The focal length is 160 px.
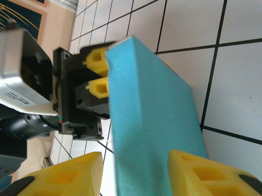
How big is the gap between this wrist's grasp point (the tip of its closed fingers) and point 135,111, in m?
0.028

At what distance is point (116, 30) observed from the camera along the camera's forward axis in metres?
0.385

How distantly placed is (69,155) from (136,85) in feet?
1.609

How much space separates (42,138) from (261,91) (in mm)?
814

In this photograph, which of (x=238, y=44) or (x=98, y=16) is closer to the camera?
(x=238, y=44)

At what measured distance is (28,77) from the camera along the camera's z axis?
0.357 ft

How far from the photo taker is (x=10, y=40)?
104mm

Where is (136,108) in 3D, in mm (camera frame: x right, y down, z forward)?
(3, 5, 100)

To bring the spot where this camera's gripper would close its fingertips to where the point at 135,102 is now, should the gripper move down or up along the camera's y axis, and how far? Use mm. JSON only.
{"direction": "up", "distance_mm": 33}

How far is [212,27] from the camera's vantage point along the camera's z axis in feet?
0.661

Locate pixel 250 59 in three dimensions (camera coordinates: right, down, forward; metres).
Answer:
(0.124, -0.042, 0.166)

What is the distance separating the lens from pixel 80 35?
1.910ft

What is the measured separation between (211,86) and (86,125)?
15.1 cm

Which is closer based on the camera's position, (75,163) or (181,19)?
(75,163)

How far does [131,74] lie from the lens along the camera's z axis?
107 mm

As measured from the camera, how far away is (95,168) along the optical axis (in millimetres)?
79

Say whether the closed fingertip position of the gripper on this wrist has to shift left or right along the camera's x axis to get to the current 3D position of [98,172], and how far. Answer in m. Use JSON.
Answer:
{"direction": "left", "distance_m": 0.019}

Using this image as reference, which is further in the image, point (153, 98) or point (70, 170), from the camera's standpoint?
point (153, 98)

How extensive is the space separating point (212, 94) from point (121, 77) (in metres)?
0.131

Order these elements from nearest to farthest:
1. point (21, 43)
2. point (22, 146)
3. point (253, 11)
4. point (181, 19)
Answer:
point (21, 43) → point (253, 11) → point (22, 146) → point (181, 19)

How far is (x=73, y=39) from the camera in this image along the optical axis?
0.646 meters

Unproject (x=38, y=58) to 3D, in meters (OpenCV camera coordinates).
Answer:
(-0.074, -0.033, 0.128)

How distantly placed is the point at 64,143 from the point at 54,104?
1.530 ft

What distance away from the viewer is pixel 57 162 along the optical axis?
59.4 centimetres

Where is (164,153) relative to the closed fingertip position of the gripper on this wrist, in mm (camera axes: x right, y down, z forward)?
(20, 1, 13)

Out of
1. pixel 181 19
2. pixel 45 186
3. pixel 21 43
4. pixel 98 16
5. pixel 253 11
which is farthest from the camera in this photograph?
pixel 98 16
